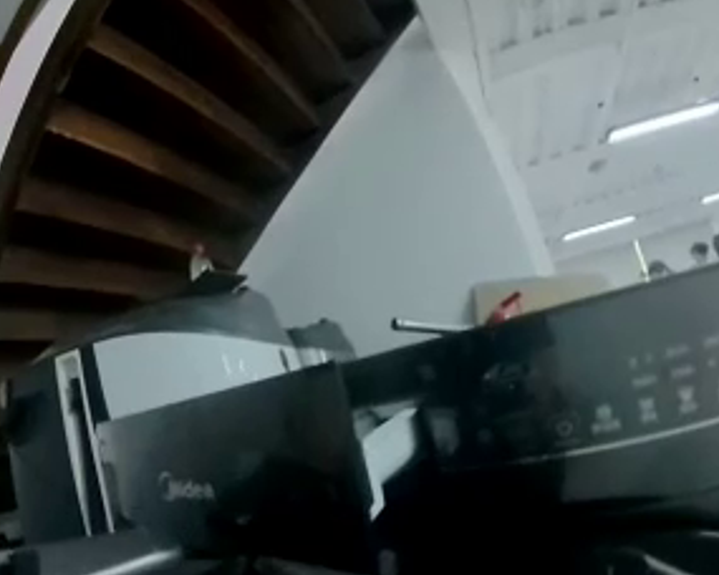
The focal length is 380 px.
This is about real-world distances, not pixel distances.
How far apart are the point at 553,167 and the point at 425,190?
286.8 centimetres

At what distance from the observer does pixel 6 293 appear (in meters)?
1.031

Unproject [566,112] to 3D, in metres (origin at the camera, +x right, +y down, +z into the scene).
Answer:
(1.834, -1.553, 3.294)

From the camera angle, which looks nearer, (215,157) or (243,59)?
(243,59)

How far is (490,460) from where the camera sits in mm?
242

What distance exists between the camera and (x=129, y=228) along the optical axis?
1.352 meters

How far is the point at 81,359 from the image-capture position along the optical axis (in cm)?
55.7

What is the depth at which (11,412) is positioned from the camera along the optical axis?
1.811ft

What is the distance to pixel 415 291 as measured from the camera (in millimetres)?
1810

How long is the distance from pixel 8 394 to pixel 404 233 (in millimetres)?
1666

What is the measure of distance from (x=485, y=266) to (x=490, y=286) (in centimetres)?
11.0

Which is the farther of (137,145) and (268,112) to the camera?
(268,112)

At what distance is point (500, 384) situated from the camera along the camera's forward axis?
25.0 centimetres

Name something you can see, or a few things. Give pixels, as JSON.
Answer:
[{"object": "dark lettered panel", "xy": [218, 457]}]

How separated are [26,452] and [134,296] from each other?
1.072 meters

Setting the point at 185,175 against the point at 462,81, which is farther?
the point at 462,81

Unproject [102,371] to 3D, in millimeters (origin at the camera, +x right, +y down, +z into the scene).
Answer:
(-443, 135, 547)

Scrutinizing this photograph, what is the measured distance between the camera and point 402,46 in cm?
199.4
